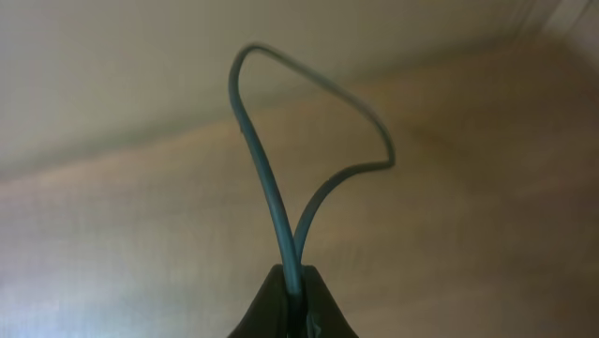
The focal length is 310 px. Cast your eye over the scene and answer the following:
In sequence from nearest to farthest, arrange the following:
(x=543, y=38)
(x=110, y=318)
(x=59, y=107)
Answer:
1. (x=110, y=318)
2. (x=59, y=107)
3. (x=543, y=38)

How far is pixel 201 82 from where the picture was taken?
336mm

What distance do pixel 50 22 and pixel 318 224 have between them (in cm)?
28.9

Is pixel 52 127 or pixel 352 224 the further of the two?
pixel 52 127

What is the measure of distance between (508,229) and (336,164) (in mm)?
164

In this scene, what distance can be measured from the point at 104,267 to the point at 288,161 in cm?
21.0

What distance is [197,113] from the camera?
37.2 cm

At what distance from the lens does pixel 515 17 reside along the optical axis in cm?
36.0

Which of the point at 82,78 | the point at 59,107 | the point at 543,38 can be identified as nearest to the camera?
the point at 82,78

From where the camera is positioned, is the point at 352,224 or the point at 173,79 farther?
the point at 173,79

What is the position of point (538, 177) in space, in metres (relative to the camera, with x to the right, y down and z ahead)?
(0.225, 0.008, 0.286)

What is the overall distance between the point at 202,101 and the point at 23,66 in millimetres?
162

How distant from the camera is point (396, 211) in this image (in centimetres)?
28.6

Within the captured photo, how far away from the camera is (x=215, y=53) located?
1.020 feet

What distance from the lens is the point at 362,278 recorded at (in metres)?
0.260

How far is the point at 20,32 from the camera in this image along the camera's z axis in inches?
9.81

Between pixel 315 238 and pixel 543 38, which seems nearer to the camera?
pixel 315 238

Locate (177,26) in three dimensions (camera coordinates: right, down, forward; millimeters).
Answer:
(-113, -132, 279)

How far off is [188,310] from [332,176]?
0.596 ft

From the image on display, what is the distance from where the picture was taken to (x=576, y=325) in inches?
8.93

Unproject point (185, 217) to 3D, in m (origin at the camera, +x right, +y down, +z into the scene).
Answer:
(-0.117, 0.050, 0.310)

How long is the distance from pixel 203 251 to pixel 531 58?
0.426 meters

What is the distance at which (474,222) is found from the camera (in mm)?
273
